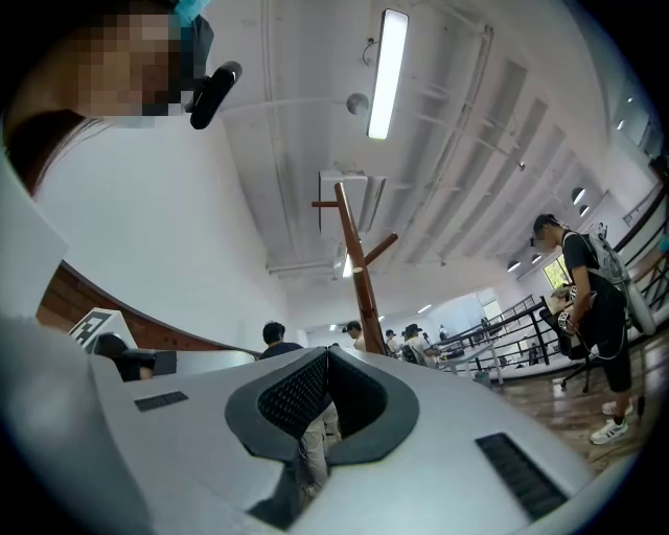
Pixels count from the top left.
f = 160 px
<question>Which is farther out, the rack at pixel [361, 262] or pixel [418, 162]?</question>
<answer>Pixel [418, 162].</answer>
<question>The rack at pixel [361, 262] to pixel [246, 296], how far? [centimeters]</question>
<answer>179 centimetres.</answer>
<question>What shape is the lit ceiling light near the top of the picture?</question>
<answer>It is a long, narrow rectangle.</answer>
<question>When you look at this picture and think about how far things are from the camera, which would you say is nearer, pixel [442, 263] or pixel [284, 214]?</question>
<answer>Pixel [284, 214].</answer>
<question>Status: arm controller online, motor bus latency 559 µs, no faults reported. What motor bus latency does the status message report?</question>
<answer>559 µs</answer>
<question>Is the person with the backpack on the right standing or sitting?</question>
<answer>Standing</answer>
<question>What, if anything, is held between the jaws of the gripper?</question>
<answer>The gripper doesn't appear to be holding anything.</answer>
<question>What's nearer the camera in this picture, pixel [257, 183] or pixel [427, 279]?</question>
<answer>Pixel [257, 183].</answer>
